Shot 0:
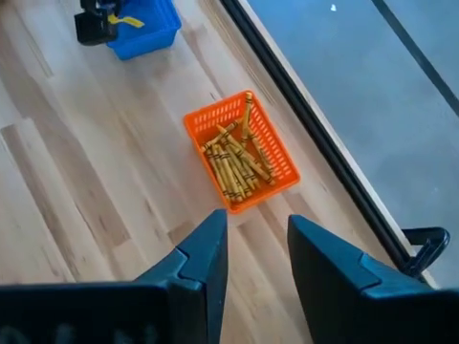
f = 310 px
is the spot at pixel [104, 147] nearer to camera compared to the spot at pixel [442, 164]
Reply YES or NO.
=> YES
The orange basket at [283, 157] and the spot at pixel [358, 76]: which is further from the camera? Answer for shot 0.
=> the spot at pixel [358, 76]
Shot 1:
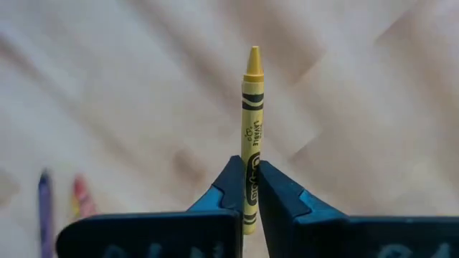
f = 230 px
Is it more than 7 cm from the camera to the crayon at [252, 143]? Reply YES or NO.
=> YES
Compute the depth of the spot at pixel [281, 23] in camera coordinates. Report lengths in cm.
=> 18.1 cm
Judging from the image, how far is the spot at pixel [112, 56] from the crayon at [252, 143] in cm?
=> 14.8 cm
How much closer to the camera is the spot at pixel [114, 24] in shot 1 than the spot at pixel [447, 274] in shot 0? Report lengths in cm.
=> 124.2 cm
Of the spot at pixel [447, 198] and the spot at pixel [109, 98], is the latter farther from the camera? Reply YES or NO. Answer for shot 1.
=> NO
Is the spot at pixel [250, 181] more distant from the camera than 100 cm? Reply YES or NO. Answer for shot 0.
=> NO
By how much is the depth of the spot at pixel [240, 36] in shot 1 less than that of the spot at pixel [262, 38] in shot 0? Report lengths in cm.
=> 34.7 cm
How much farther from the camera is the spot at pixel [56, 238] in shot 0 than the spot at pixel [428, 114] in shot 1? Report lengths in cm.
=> 21.5 cm
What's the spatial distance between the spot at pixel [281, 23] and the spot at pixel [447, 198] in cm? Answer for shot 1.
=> 23.3 cm
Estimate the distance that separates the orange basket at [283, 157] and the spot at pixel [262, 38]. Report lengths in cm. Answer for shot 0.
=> 22.5 cm
